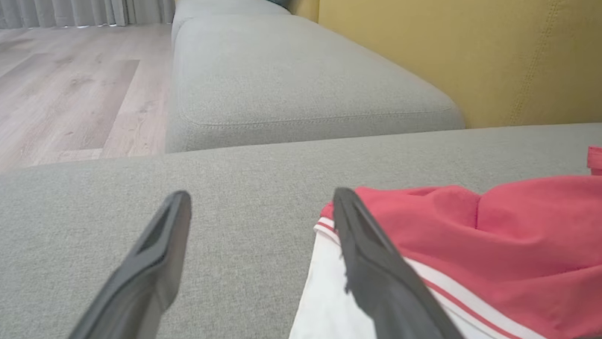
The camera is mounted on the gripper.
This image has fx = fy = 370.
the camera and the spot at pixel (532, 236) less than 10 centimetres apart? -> No.
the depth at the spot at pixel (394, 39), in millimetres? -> I'd estimate 1021 millimetres.
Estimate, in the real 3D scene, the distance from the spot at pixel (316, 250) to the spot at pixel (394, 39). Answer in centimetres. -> My estimate is 88.4 centimetres.
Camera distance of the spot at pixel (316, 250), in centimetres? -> Looks like 27.8 centimetres.
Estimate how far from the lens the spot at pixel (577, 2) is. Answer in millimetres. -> It's roughly 604 millimetres from the lens.
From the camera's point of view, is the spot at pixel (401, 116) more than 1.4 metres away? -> No.
